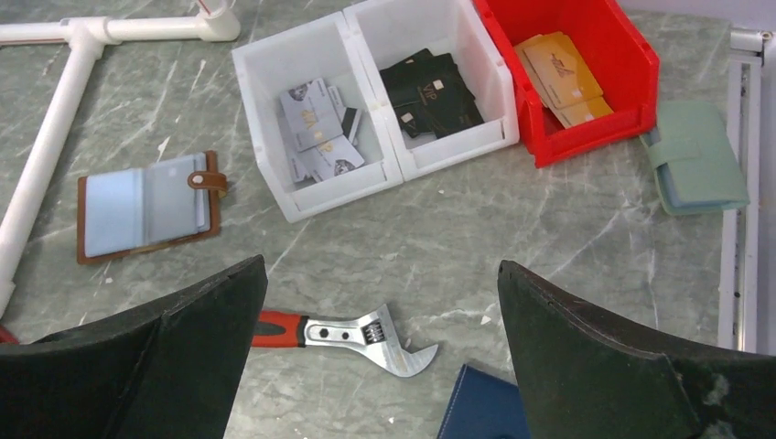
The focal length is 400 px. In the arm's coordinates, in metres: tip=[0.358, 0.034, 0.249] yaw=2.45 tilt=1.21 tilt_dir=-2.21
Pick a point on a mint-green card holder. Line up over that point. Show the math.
Mint-green card holder: at (697, 157)
Spot straight below the gripper: (423, 322)
Error right in the picture ≈ 0.255 m
Error up in the picture ≈ 0.141 m
Picture right, in the arm's axes = (cos(yaw), sin(yaw)) = (cos(2.45), sin(2.45)) = (-0.770, 0.638)
Picture up, in the arm's axes = (-sin(yaw), cos(yaw)) = (-0.638, -0.770)
Move = error right · picture right + error up · picture up = 0.255 · (-0.770, 0.638) + 0.141 · (-0.638, -0.770) = (-0.286, 0.054) m
Goal = tip + move = (0.358, 0.034) + (-0.286, 0.054) = (0.072, 0.088) m
Length of the move = √((-0.286)² + 0.054²) = 0.291 m
Lined up already (within 0.02 m)? 0.291 ≥ 0.02, so no
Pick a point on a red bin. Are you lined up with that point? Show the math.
Red bin: at (595, 137)
Spot straight below the gripper: (423, 322)
Error right in the picture ≈ 0.168 m
Error up in the picture ≈ 0.167 m
Picture right, in the arm's axes = (cos(yaw), sin(yaw)) = (cos(2.45), sin(2.45)) = (-0.770, 0.638)
Picture up, in the arm's axes = (-sin(yaw), cos(yaw)) = (-0.638, -0.770)
Move = error right · picture right + error up · picture up = 0.168 · (-0.770, 0.638) + 0.167 · (-0.638, -0.770) = (-0.236, -0.021) m
Goal = tip + move = (0.358, 0.034) + (-0.236, -0.021) = (0.122, 0.013) m
Length of the move = √((-0.236)² + (-0.021)²) = 0.237 m
Lined up (within 0.02 m)? 0.237 ≥ 0.02, so no
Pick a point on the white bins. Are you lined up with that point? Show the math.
White bins: at (274, 155)
Spot straight below the gripper: (423, 322)
Error right in the picture ≈ -0.139 m
Error up in the picture ≈ 0.154 m
Picture right, in the arm's axes = (cos(yaw), sin(yaw)) = (cos(2.45), sin(2.45)) = (-0.770, 0.638)
Picture up, in the arm's axes = (-sin(yaw), cos(yaw)) = (-0.638, -0.770)
Move = error right · picture right + error up · picture up = -0.139 · (-0.770, 0.638) + 0.154 · (-0.638, -0.770) = (0.009, -0.207) m
Goal = tip + move = (0.358, 0.034) + (0.009, -0.207) = (0.367, -0.173) m
Length of the move = √(0.009² + (-0.207)²) = 0.207 m
Lined up (within 0.02 m)? 0.207 ≥ 0.02, so no
